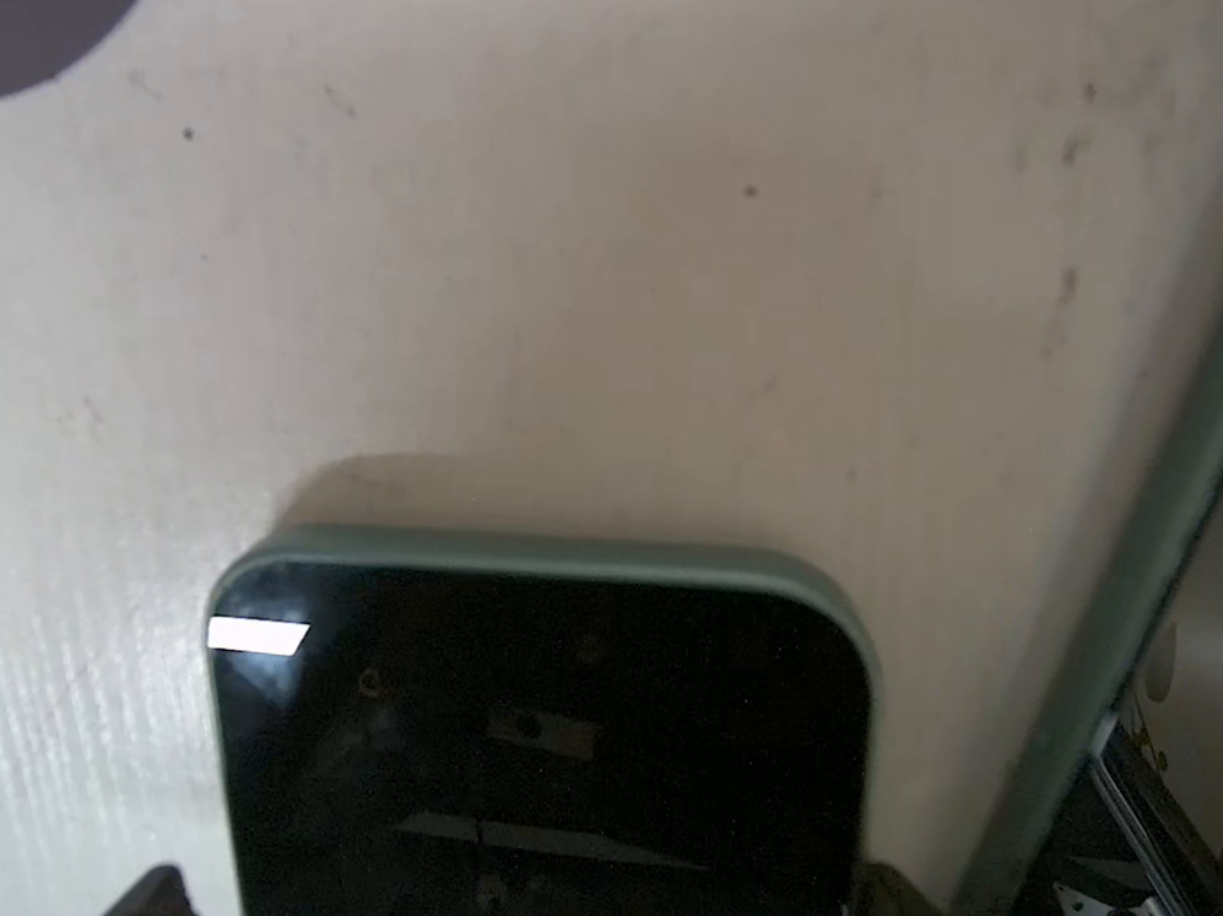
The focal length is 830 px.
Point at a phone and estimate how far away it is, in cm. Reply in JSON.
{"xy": [547, 741], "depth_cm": 8.9}
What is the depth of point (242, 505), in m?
0.098
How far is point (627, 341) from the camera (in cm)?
8.5
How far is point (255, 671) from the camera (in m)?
0.092
